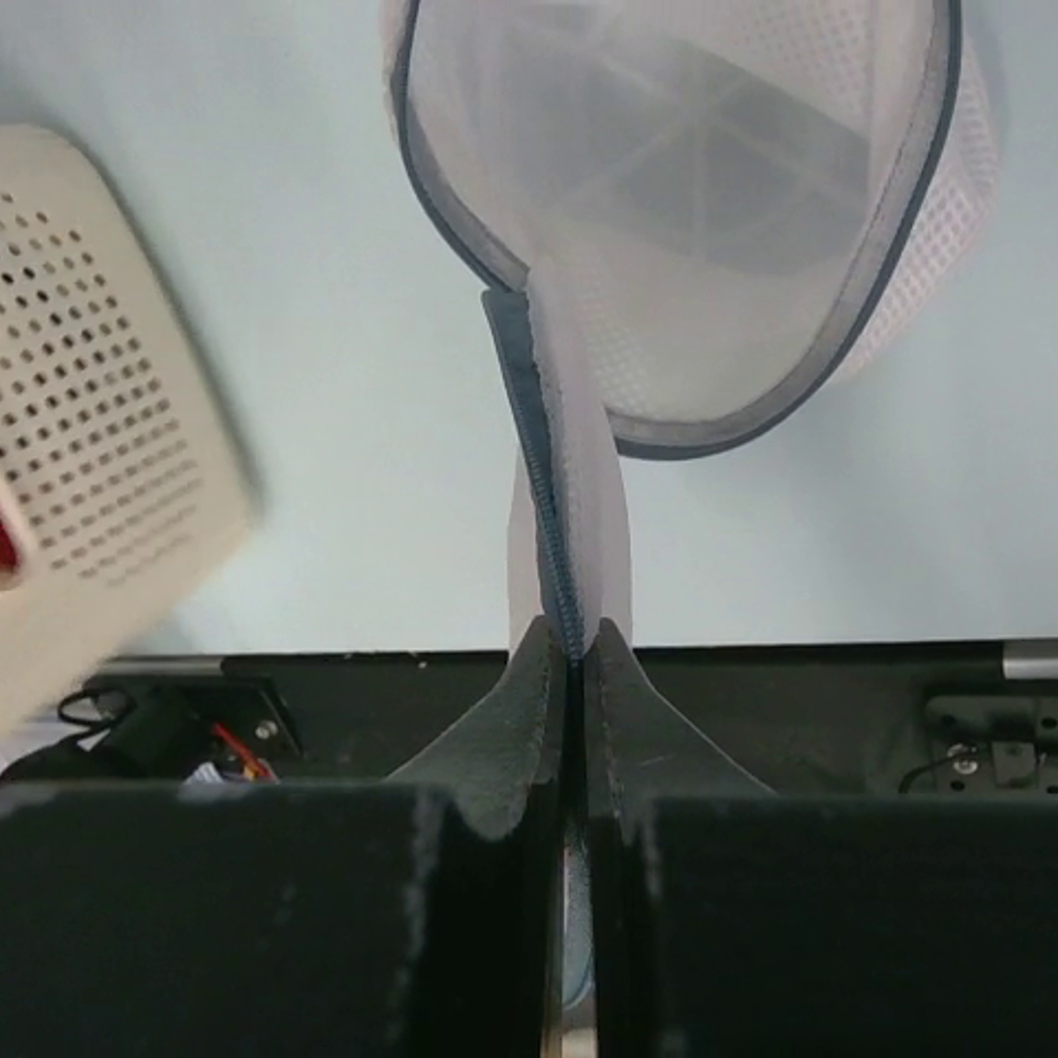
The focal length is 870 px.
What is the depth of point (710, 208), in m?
0.317
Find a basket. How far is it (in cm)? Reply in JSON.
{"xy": [14, 287], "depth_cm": 35.7}
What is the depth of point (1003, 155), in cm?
27.9
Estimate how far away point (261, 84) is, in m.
0.364
